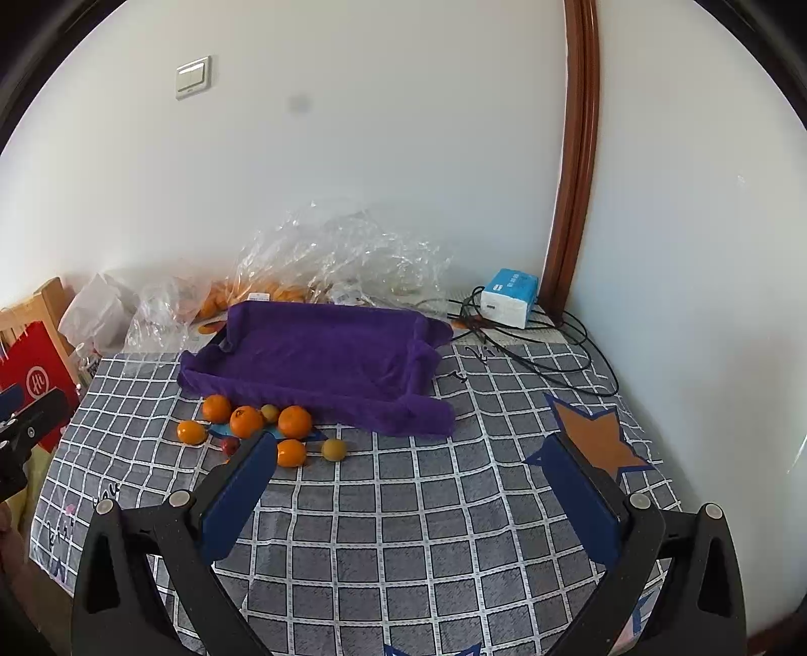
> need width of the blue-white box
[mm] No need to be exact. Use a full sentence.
In reality, the blue-white box is 94 millimetres wide.
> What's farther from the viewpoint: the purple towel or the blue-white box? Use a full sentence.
Of the purple towel and the blue-white box, the one sitting further away is the blue-white box.
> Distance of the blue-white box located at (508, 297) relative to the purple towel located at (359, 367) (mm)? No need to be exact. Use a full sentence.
A string stretched from the purple towel located at (359, 367) to the blue-white box located at (508, 297) would measure 285 millimetres.
